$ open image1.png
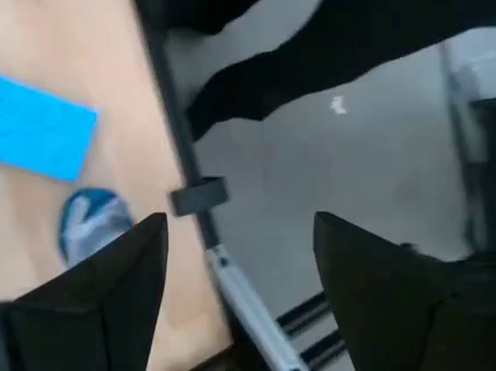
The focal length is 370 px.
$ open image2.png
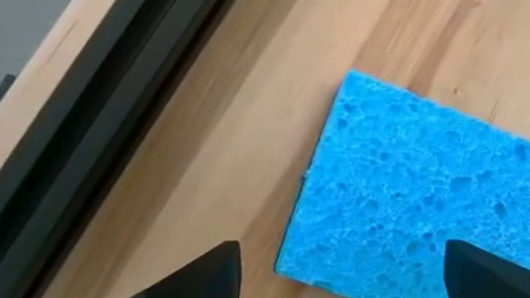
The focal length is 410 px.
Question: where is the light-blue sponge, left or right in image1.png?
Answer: left

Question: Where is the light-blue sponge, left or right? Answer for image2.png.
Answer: right

